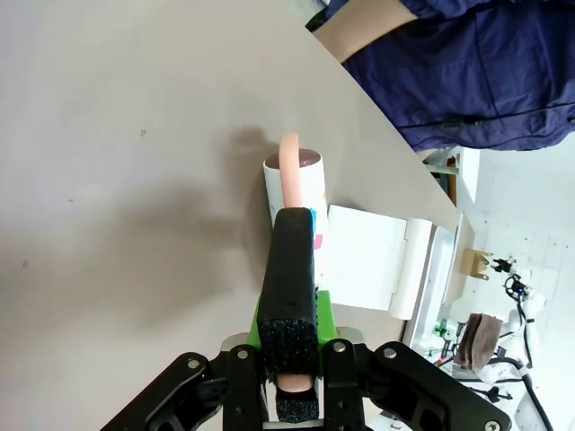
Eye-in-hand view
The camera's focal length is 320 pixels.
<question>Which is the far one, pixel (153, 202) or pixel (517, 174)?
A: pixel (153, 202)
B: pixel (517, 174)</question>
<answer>B</answer>
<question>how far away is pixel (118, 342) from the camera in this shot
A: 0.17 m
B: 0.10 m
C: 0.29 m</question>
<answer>A</answer>
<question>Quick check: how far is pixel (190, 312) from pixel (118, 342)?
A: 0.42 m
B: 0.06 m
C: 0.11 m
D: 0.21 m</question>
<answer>B</answer>
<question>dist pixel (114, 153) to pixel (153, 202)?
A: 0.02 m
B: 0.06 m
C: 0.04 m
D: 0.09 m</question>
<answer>C</answer>
